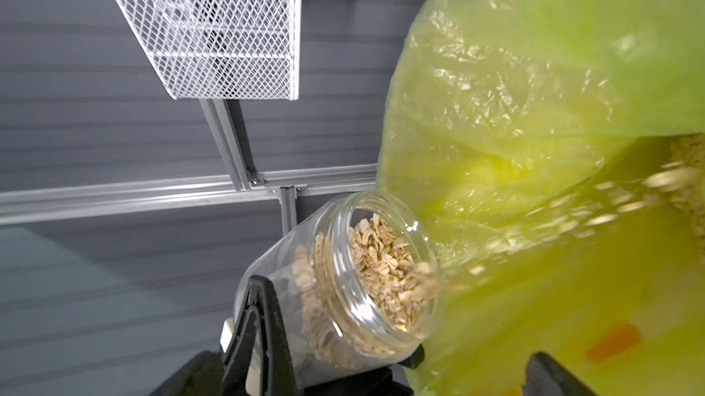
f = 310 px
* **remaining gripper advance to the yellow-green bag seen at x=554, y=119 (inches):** 4.3
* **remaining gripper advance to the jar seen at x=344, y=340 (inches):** 1.4
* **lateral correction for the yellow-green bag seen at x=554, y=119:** right
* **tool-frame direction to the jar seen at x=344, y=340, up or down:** down
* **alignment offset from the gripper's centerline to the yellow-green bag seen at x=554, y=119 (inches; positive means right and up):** (3.8, 1.8)
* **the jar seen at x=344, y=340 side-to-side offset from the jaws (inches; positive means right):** -0.6
